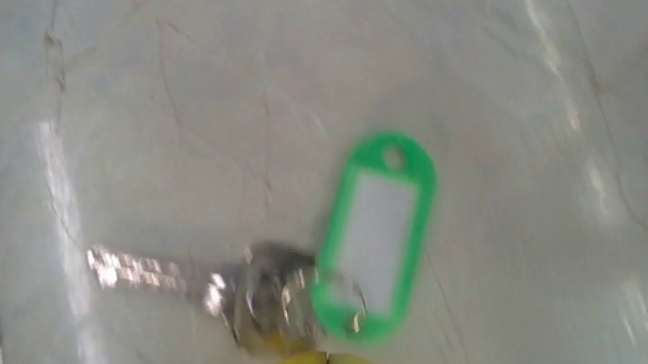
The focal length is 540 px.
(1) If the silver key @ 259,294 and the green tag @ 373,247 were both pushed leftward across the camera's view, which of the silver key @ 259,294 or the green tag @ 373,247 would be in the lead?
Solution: the silver key
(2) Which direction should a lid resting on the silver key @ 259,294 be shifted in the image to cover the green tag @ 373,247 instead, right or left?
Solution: right
